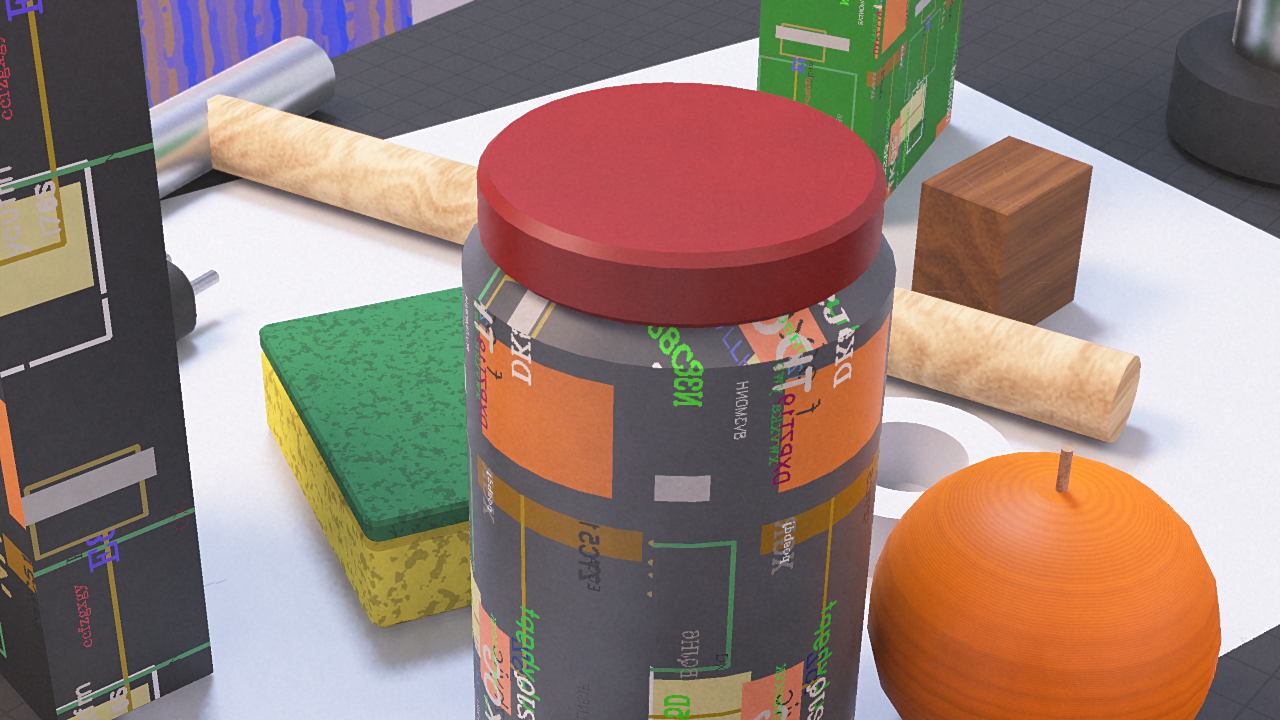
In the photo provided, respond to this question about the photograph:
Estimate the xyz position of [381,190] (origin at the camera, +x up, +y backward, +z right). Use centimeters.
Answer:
(5.3, -65.5, -8.1)

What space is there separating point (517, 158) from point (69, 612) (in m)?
0.15

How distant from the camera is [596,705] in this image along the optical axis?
0.40m

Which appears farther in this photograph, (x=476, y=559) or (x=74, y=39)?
(x=476, y=559)

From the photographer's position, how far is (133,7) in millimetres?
394

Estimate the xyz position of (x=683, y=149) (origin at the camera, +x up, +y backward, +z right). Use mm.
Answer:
(39, -390, 8)

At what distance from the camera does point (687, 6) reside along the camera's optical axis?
838mm

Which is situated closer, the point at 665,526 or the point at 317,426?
the point at 665,526

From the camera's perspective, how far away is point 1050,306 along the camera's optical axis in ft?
2.05

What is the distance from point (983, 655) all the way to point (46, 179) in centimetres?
20.5

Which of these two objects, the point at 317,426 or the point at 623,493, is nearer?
the point at 623,493

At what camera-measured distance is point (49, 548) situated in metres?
0.43

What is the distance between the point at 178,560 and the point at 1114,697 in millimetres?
202

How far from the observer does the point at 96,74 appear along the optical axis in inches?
15.54

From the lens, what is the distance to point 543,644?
404mm

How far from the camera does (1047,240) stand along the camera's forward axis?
0.61 metres

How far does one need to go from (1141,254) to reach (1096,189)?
0.05 meters
